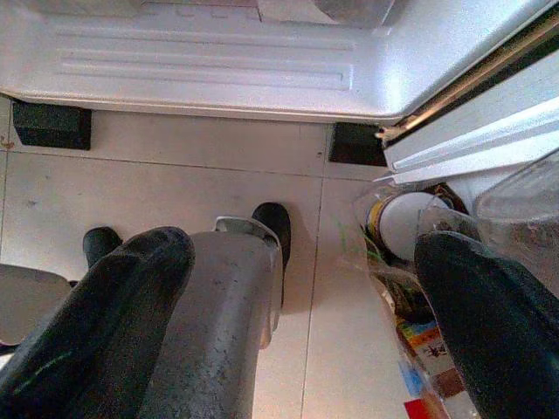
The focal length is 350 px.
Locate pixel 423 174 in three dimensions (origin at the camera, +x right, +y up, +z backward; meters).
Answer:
(0.156, 0.036, -0.386)

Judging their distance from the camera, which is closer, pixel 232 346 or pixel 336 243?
pixel 232 346

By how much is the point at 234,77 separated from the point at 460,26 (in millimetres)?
283

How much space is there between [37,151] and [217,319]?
2.158ft

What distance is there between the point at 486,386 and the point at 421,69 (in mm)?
377

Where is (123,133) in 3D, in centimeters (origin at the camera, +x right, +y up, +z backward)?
(-26.9, 12.4, -60.2)

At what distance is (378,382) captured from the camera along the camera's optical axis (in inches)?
24.41

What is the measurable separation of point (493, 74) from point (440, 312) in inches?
9.27

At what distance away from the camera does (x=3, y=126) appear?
62.5 cm

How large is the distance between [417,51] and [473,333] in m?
0.387

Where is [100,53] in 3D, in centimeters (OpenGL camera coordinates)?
(-25.0, 21.3, -48.8)

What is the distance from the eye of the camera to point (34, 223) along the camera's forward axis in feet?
2.057

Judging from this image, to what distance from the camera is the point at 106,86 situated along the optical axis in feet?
1.628

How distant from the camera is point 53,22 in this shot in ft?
1.600

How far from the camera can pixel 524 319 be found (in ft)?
0.206

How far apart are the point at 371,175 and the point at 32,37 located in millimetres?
539

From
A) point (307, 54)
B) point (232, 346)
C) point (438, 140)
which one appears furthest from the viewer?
point (307, 54)

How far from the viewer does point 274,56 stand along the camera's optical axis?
0.469 meters

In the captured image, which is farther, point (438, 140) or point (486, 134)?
point (438, 140)

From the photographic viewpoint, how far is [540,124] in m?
0.195

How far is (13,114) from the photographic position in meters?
0.567

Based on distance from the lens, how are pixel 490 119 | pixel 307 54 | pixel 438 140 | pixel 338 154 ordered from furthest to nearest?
1. pixel 338 154
2. pixel 307 54
3. pixel 438 140
4. pixel 490 119

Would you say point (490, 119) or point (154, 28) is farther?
point (154, 28)
